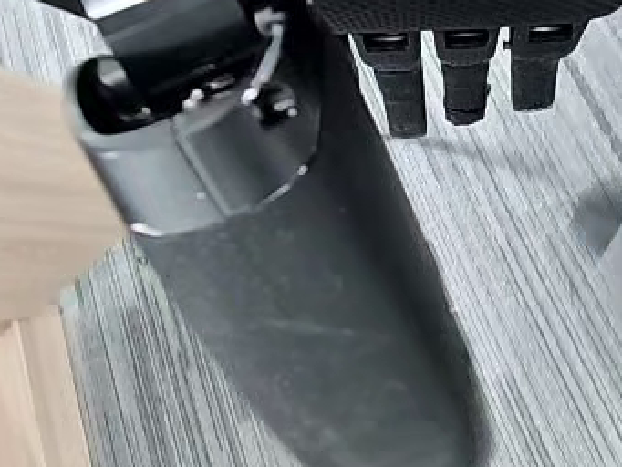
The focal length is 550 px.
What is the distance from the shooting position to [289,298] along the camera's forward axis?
7.1 centimetres

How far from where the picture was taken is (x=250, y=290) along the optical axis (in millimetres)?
71

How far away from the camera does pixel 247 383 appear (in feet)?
0.26

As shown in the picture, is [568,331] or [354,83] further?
[568,331]

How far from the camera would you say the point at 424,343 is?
0.264 feet

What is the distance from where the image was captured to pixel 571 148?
0.55 meters

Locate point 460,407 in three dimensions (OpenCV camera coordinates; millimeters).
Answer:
(24, 28, 89)

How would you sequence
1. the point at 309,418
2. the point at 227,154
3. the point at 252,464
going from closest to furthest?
the point at 227,154, the point at 309,418, the point at 252,464

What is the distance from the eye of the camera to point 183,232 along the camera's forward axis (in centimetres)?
6.7

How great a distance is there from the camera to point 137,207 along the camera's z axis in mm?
66

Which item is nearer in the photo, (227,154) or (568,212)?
(227,154)

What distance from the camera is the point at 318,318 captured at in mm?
73

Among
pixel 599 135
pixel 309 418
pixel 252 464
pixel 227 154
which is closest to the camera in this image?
pixel 227 154

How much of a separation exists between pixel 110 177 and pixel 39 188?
630mm

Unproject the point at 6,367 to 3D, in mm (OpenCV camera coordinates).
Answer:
(-400, 175, 852)

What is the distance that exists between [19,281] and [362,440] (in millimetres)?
778

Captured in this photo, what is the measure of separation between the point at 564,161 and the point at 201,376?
1.725 ft

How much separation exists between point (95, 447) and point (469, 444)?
0.86 metres

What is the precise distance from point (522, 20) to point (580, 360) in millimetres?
555

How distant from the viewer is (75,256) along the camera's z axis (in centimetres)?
78.6

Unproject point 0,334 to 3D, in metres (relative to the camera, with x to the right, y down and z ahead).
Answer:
(-0.414, 0.133, 0.863)

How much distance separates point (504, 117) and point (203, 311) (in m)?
0.58

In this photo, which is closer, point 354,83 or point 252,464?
point 354,83
